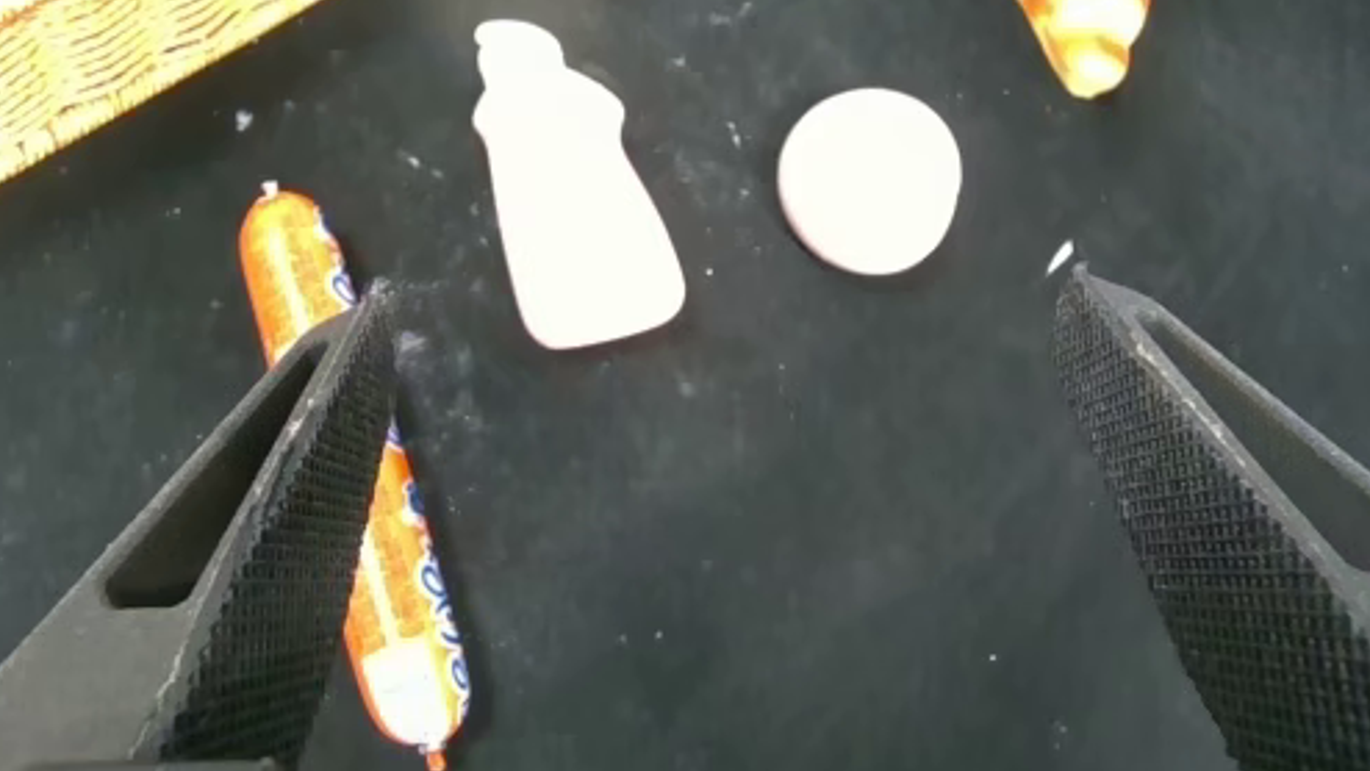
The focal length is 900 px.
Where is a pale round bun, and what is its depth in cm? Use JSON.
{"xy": [869, 178], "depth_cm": 32.3}
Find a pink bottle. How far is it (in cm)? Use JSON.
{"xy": [575, 201], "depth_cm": 29.2}
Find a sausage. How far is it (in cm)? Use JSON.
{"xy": [397, 594], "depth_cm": 23.9}
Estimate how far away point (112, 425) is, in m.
0.256
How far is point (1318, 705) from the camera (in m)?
0.074
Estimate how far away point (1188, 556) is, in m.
0.092
